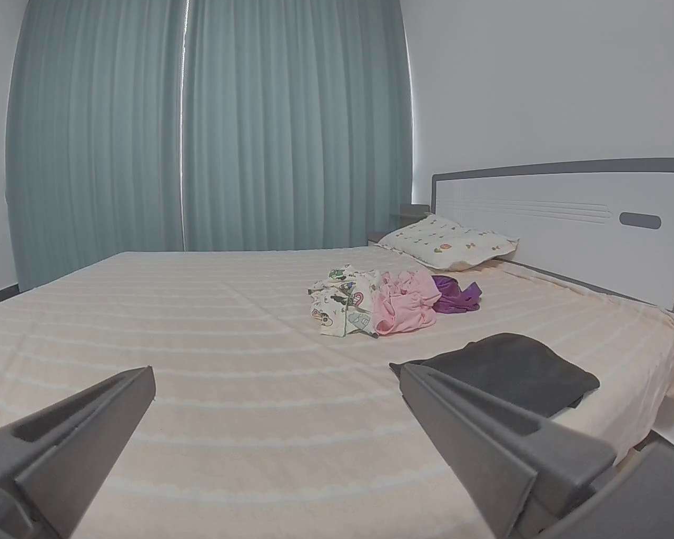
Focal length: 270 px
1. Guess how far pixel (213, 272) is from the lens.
102.2 centimetres
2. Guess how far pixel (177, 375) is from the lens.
40.4 centimetres
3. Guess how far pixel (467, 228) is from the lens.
138.3 centimetres
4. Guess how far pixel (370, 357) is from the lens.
53.2 centimetres
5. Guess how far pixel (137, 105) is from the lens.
134.0 centimetres
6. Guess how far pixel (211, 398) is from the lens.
37.3 centimetres
